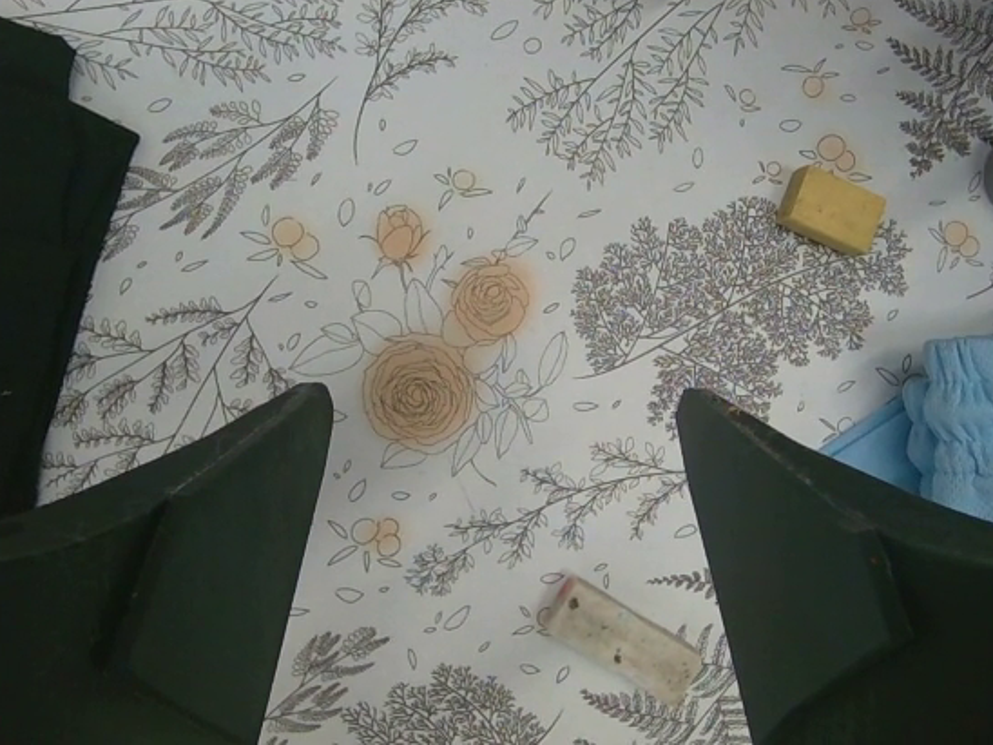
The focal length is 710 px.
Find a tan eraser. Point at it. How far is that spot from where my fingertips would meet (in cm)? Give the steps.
Where the fingertips would meet: at (502, 402), depth ≈ 14.9 cm
Tan eraser: at (827, 209), depth ≈ 25.3 cm
Ahead = object depth - fingertip depth = 25.3 - 14.9 = 10.4 cm
Right of the fingertips ≈ 11.5 cm
Down from the fingertips ≈ -5.6 cm
Distance = sqrt(ahead^2 + right^2 + down^2) = sqrt(10.4^2 + 11.5^2 + (-5.6)^2) = 16.5 cm
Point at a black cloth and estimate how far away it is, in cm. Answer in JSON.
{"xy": [35, 165], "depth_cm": 22.8}
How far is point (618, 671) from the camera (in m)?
0.244
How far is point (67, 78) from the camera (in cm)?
23.3
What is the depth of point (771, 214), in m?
0.264
